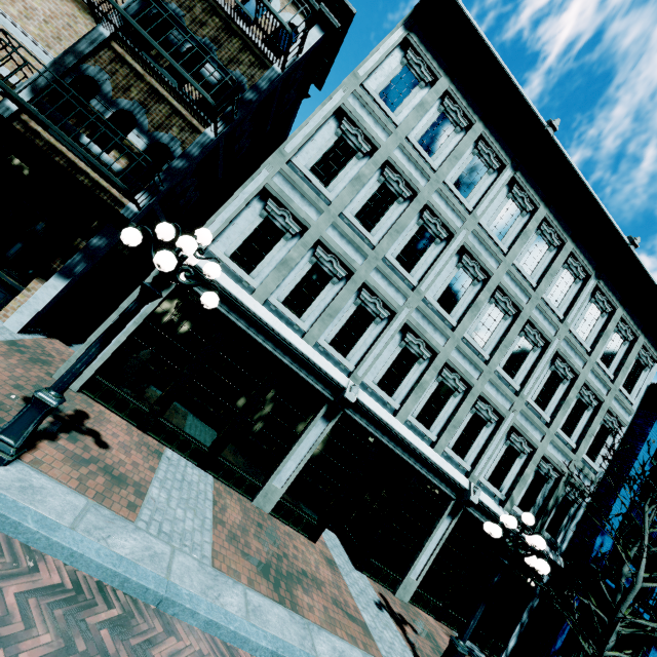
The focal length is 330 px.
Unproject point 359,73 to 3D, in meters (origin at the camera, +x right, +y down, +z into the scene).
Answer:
(0.81, -6.63, 8.53)

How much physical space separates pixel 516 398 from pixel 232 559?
9.17 m

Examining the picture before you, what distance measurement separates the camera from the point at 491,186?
32.8 feet

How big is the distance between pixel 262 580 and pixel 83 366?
4.35 meters

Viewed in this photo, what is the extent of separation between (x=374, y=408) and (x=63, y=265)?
8083mm

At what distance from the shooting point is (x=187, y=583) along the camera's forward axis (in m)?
4.17

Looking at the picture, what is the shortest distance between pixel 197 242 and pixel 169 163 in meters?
4.99

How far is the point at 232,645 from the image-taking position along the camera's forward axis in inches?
158

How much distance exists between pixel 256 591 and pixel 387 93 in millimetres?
11492

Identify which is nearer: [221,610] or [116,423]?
[221,610]

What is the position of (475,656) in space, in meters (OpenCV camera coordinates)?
(4.14, 9.21, 9.23)

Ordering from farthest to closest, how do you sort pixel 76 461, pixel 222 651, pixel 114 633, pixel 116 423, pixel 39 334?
pixel 39 334
pixel 116 423
pixel 76 461
pixel 222 651
pixel 114 633

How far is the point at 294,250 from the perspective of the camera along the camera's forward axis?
315 inches

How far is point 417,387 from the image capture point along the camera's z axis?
9.18 meters

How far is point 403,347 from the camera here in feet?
30.4

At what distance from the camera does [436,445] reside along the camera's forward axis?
9414 mm

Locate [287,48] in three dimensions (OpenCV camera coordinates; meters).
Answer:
(-0.99, -6.85, 8.04)

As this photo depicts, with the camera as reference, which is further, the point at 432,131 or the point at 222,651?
the point at 432,131

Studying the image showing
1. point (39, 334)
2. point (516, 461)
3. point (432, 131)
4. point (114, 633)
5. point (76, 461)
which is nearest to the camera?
point (114, 633)

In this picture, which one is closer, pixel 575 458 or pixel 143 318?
pixel 143 318

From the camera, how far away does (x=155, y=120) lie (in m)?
7.99

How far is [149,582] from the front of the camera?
3.76 m

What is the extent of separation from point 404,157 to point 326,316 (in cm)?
496
